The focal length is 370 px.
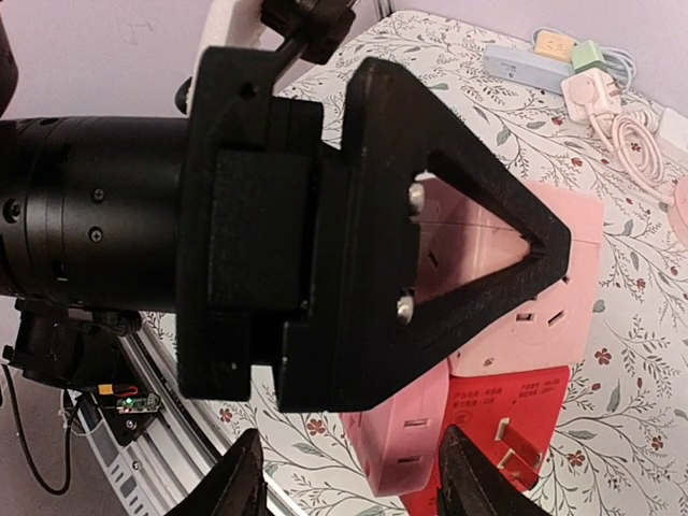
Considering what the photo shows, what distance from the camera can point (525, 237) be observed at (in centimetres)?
9.2

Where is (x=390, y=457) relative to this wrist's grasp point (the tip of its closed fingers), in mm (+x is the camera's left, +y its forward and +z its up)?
(-12, 0, -5)

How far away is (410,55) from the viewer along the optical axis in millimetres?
531

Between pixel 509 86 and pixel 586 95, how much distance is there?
142 mm

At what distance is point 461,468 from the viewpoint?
72 millimetres

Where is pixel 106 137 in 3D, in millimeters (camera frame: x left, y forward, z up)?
(56, 70, 28)

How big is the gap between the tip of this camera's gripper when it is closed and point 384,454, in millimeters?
10

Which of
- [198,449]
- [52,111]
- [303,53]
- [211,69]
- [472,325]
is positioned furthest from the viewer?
[52,111]

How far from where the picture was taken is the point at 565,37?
400 millimetres

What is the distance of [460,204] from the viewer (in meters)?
0.099

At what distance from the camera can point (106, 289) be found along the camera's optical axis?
0.248 feet

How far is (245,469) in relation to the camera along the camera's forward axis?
0.077m

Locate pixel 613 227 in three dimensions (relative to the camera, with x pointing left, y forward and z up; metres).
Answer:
(-0.292, 0.325, 0.031)

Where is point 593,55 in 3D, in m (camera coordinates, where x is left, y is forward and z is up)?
(-0.309, 0.336, 0.250)

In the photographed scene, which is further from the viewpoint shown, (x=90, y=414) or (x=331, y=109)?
(x=331, y=109)

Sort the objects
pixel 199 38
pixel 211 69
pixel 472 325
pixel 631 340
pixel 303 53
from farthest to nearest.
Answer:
1. pixel 199 38
2. pixel 631 340
3. pixel 303 53
4. pixel 472 325
5. pixel 211 69

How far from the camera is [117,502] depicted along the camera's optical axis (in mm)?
288

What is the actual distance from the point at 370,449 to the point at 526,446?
0.193 ft

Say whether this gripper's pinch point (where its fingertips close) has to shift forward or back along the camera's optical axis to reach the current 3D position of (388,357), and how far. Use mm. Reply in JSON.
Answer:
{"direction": "back", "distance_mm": 27}

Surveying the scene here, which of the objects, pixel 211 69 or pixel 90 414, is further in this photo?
pixel 90 414

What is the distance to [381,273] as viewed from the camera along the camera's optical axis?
2.45 inches

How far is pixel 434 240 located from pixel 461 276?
0.018 meters

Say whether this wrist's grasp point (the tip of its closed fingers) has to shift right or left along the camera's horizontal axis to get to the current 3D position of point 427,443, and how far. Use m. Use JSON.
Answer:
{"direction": "right", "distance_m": 0.022}

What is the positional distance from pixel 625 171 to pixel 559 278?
39.6 centimetres

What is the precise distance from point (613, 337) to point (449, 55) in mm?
472

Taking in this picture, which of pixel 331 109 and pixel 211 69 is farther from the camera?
pixel 331 109
